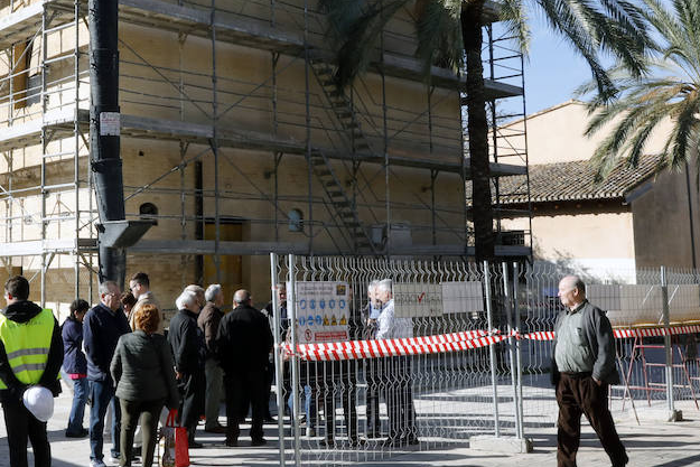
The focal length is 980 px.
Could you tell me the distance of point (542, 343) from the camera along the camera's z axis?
14.2 meters

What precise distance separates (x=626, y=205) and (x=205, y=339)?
1996 centimetres

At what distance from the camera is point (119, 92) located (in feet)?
57.3

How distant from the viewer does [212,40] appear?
18.8m

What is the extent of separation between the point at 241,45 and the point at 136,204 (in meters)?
4.22

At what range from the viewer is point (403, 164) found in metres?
23.7

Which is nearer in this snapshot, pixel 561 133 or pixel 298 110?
pixel 298 110

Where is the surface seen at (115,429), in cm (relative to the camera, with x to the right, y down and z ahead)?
(-219, 183, 919)

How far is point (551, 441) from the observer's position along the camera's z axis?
10.5 m

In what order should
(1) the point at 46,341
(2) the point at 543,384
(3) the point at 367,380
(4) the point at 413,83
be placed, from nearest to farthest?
(1) the point at 46,341 < (3) the point at 367,380 < (2) the point at 543,384 < (4) the point at 413,83

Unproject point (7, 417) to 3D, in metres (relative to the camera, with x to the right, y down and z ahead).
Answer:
(-2.58, 1.39, 7.32)

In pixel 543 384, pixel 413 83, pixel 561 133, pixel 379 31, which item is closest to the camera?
pixel 543 384

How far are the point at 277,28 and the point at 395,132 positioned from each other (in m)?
4.52

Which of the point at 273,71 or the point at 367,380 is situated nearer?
the point at 367,380

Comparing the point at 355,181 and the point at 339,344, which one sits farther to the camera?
the point at 355,181

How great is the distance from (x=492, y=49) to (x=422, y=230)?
17.1 feet

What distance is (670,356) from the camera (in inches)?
481

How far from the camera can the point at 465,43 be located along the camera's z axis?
18822 mm

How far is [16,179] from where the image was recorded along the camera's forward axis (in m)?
19.8

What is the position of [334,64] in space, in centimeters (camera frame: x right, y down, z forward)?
(-35, -374, 2161)

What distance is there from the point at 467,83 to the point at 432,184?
255 inches

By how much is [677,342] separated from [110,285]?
889 cm

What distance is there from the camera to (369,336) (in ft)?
31.2
